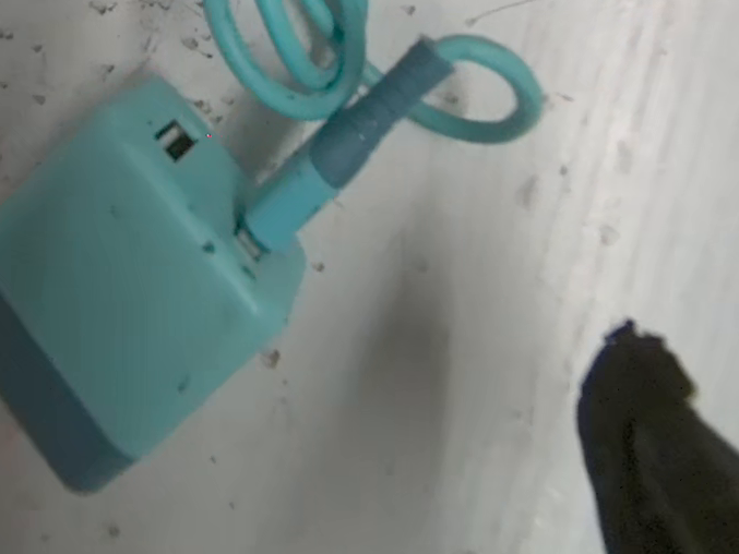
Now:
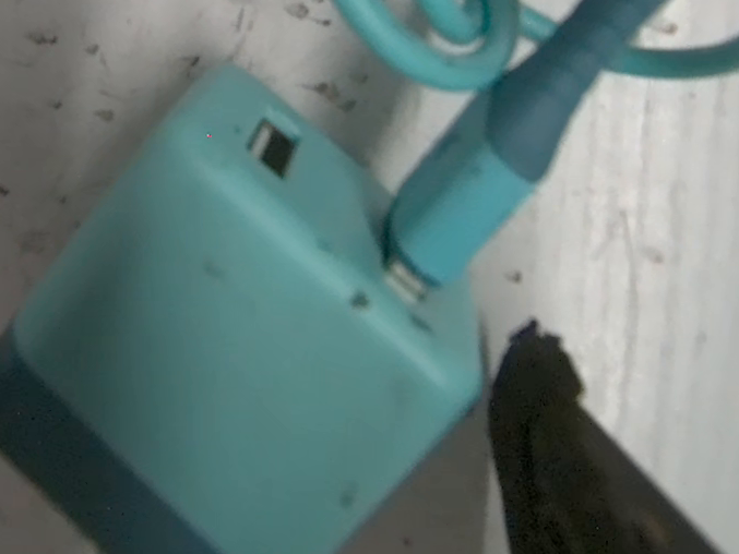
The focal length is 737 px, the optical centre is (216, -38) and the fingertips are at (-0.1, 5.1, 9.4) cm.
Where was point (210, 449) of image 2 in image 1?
[96, 339]
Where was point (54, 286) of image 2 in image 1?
[8, 209]
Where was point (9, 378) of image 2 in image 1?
out of view
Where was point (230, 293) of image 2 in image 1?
[125, 230]
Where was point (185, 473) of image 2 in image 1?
[75, 355]
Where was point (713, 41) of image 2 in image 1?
[481, 114]
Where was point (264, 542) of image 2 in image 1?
[123, 413]
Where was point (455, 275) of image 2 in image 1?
[279, 245]
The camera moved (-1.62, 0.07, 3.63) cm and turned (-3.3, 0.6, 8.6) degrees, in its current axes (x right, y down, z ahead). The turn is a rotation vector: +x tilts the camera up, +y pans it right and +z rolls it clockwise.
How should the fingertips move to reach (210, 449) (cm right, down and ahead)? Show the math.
In image 1: (96, 339)
Lens distortion: small
With the camera's turn undone = (96, 339) rotated by (3.3, -0.6, -8.6) degrees = (145, 301)
Shift in y = 301 - 449 = -148 px
Pixels from centre = 301 - (-38) = 339 px
Depth = (focal length * move down - pixels from centre * move ahead) / shift = (737 * 0.07 - 339 * 3.63) / (-148) = (51.59 - 1230.57) / (-148) = -1178.98 / (-148) = 8.0 cm
Right of the camera ≈ -0.1 cm
Down from the camera ≈ 4.9 cm
Offset = (right, down, depth) - fingertips = (-0.1, 4.9, 8.0) - (-0.1, 5.1, 9.4) = (0.0, -0.2, -1.4) cm
Between the fingers? yes
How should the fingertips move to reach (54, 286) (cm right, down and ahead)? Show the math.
In image 1: (8, 209)
Lens distortion: small
With the camera's turn undone = (8, 209) rotated by (3.3, -0.6, -8.6) degrees = (39, 192)
Shift in y = 192 - 286 = -94 px
Pixels from centre = 192 - (-38) = 230 px
Depth = (focal length * move down - pixels from centre * move ahead) / shift = (737 * 0.07 - 230 * 3.63) / (-94) = (51.59 - 834.9) / (-94) = -783.31 / (-94) = 8.3 cm
Right of the camera ≈ -1.8 cm
Down from the camera ≈ 3.4 cm
Offset = (right, down, depth) - fingertips = (-1.8, 3.4, 8.3) - (-0.1, 5.1, 9.4) = (-1.7, -1.7, -1.1) cm
Between the fingers? no
